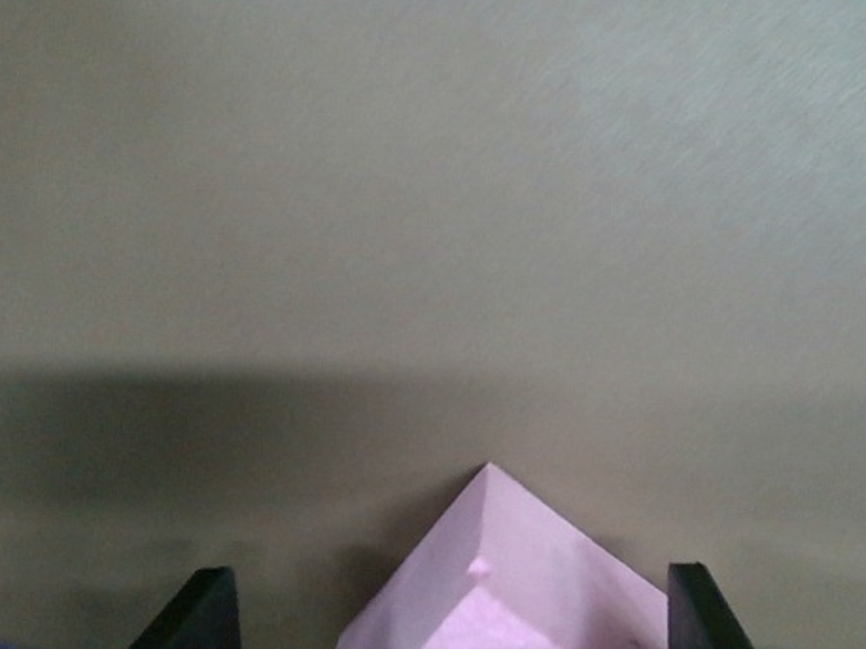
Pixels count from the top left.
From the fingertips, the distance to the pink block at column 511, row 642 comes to two inches.
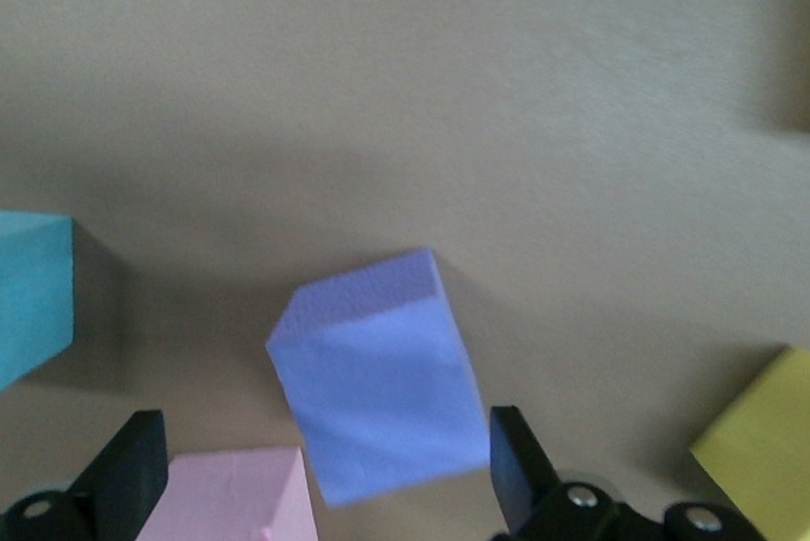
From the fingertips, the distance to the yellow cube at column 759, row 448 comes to six inches.
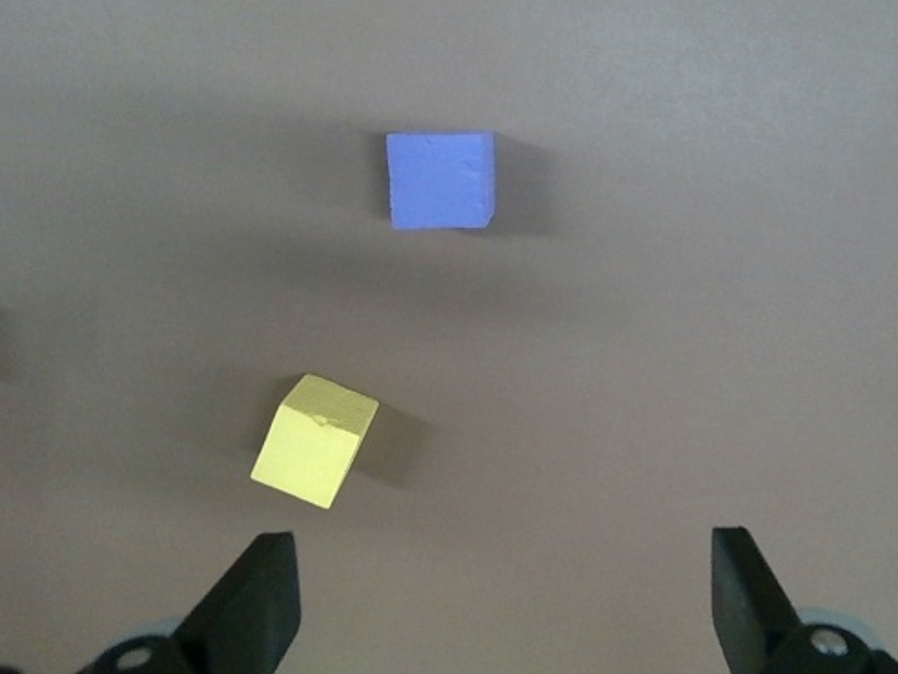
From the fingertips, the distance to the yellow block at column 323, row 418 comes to fourteen inches.
